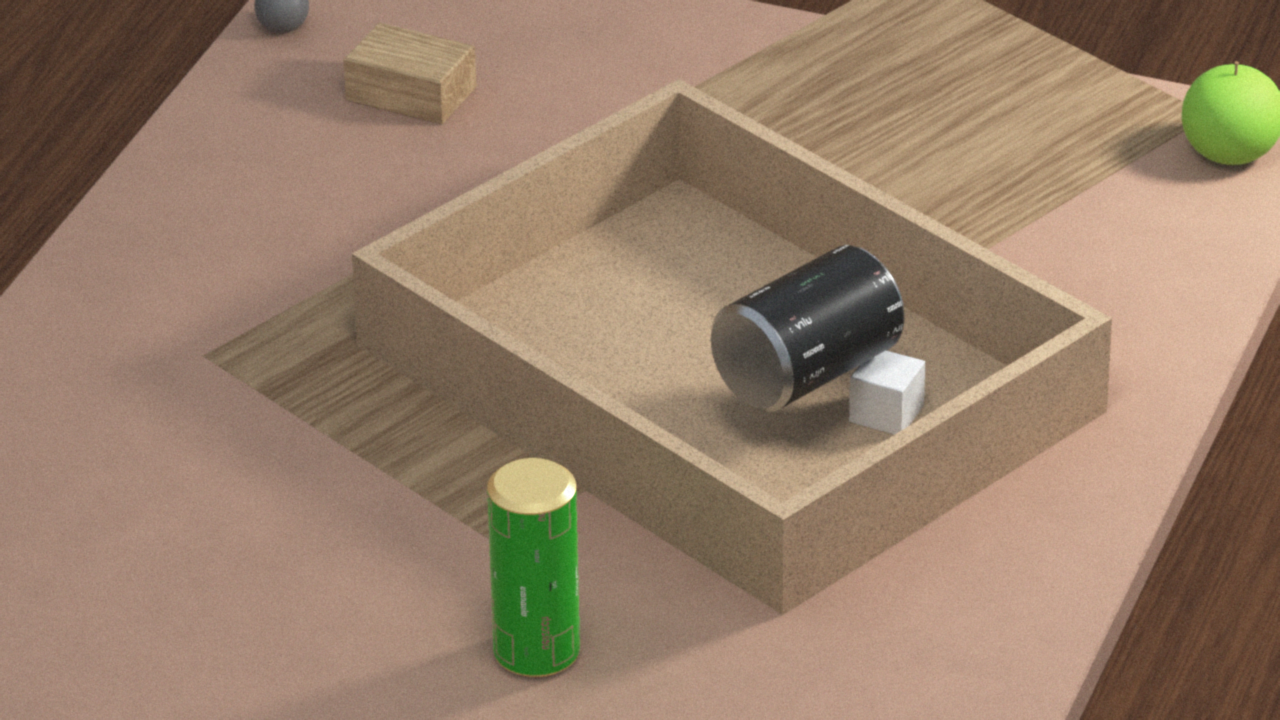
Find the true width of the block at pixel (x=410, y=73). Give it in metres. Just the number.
0.06

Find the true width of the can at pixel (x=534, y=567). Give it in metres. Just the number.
0.05

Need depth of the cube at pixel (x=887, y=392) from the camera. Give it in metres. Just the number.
3.20

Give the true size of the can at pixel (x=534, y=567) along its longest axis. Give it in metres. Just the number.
0.14

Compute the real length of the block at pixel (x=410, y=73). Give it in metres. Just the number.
0.09

